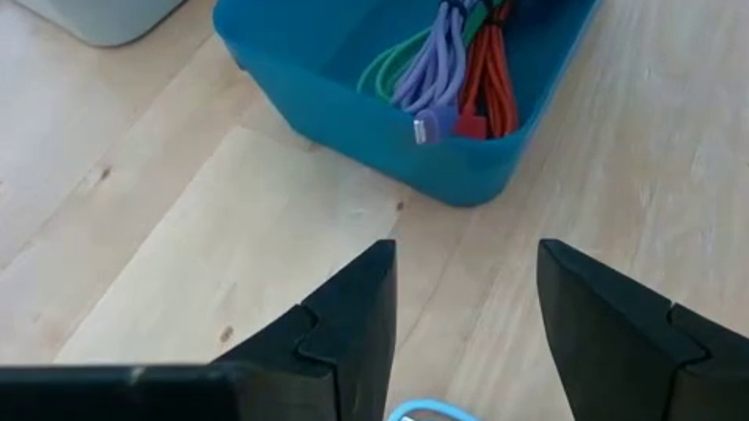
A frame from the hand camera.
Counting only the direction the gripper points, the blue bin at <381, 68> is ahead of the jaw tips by 14.7 centimeters.
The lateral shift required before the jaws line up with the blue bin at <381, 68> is 2.8 centimeters to the left.
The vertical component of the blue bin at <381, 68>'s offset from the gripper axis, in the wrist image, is 1.8 centimeters up.
